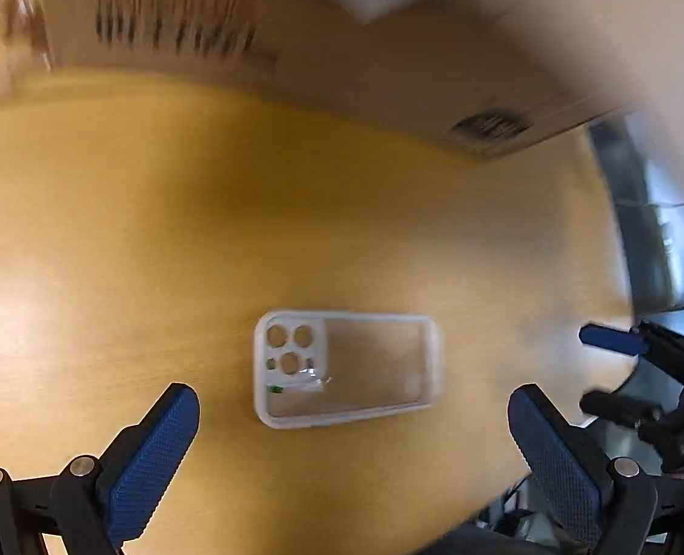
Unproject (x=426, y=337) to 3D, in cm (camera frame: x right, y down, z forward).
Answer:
(7.0, 5.0, 30.2)

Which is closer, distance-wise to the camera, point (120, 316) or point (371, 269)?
point (120, 316)

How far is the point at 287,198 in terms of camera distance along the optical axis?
0.863ft

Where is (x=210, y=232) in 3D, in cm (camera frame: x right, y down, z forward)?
(-8.6, -2.9, 23.1)

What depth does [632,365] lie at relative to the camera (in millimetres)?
553

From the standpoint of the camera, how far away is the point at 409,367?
0.948ft

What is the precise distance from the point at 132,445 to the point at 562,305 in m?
0.484

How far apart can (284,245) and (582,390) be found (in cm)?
45.0

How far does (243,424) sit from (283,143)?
0.201 meters

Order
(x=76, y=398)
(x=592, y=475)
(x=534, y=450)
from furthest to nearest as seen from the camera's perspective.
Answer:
(x=76, y=398) > (x=534, y=450) > (x=592, y=475)

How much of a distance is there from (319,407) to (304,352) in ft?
0.131

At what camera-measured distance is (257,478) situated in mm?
218

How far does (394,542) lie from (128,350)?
255mm

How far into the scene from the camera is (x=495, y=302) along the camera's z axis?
0.354 m

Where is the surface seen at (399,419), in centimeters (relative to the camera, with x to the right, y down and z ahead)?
(4.4, 11.2, 27.7)

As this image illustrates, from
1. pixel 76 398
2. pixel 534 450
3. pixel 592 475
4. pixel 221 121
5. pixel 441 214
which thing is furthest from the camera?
pixel 441 214

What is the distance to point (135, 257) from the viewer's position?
0.205 metres

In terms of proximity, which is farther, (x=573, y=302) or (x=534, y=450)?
(x=573, y=302)

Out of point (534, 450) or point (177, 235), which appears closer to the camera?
point (534, 450)

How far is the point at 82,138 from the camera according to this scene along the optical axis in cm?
19.4

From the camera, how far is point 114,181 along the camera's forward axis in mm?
203

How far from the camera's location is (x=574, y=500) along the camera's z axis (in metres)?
0.061

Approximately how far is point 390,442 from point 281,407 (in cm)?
9.5
